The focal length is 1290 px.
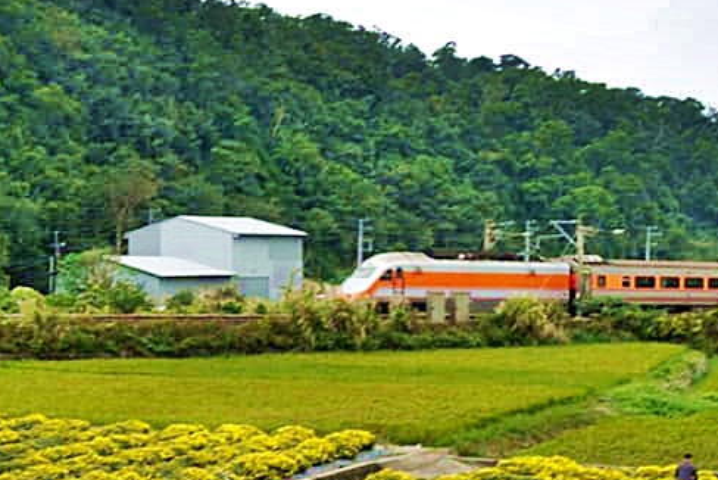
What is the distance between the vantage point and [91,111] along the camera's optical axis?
71.7m

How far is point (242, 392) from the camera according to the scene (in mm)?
27371

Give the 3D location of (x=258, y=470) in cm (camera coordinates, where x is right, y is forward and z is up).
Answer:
(-135, 1713, -309)

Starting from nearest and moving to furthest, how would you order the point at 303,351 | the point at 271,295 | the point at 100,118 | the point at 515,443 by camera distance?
1. the point at 515,443
2. the point at 303,351
3. the point at 271,295
4. the point at 100,118

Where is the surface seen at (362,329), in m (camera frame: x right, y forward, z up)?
(0.11, 38.63, -2.68)

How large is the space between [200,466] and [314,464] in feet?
6.53

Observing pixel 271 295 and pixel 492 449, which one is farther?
pixel 271 295

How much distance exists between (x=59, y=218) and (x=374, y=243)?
20.3 metres

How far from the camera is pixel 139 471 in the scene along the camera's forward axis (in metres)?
16.8

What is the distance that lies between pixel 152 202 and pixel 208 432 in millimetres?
48835

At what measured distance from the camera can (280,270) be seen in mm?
60677

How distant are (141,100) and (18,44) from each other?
7.51m

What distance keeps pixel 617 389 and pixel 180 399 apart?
32.7 ft

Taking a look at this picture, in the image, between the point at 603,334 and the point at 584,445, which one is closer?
the point at 584,445

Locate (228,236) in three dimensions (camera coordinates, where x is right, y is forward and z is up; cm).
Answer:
(-585, 5806, 15)

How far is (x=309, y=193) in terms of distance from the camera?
3024 inches

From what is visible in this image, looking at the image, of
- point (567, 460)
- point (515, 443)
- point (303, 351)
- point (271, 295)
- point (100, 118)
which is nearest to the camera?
point (567, 460)

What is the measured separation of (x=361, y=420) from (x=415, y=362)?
1205 centimetres

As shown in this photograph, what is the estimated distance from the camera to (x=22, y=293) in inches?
1703

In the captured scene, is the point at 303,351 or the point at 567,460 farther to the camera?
the point at 303,351

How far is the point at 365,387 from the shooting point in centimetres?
2856

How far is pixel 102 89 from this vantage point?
237 feet

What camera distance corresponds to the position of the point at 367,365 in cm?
3380
